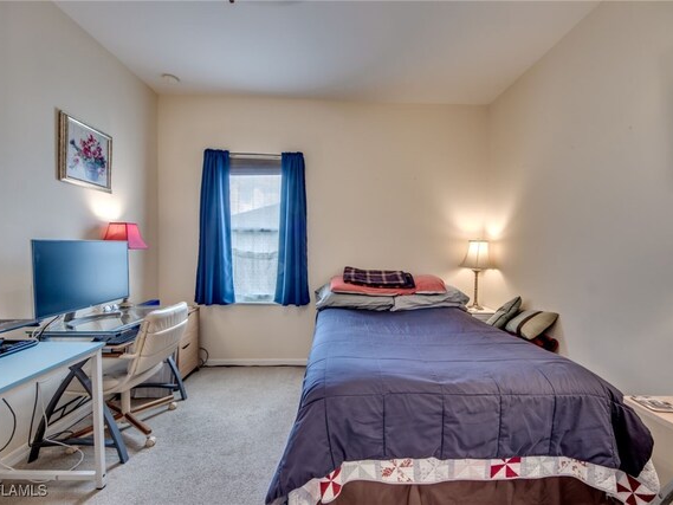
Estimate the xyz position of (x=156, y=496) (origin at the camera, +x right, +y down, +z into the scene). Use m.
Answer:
(-0.91, 1.24, 1.60)

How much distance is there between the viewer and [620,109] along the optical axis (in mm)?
1811

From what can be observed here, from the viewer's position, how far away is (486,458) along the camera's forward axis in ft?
4.15

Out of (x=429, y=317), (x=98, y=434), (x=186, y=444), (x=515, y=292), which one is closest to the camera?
(x=98, y=434)

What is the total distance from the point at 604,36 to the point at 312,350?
2.64 m

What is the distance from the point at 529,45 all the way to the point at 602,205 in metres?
1.37

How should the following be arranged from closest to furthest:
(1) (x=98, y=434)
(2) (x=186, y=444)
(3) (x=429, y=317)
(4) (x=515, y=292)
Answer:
1. (1) (x=98, y=434)
2. (2) (x=186, y=444)
3. (3) (x=429, y=317)
4. (4) (x=515, y=292)

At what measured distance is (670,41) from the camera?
60.7 inches

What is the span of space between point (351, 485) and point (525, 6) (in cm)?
287

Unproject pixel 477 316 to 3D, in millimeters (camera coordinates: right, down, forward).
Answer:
(1362, 616, 2966)

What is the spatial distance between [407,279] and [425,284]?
0.57 feet

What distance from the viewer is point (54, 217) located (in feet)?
6.79

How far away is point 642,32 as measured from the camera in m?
1.68

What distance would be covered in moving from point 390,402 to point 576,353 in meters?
1.69

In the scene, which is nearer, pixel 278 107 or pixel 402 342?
pixel 402 342

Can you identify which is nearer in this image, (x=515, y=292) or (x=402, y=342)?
(x=402, y=342)

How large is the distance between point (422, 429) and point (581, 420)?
2.18 ft

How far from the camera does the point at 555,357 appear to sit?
1520 mm

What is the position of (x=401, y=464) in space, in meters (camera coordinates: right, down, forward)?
(0.27, 0.87, 1.28)

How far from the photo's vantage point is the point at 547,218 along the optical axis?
2441 millimetres

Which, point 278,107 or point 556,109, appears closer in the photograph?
point 556,109

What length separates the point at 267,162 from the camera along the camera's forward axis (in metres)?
3.29

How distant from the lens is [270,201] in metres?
3.29
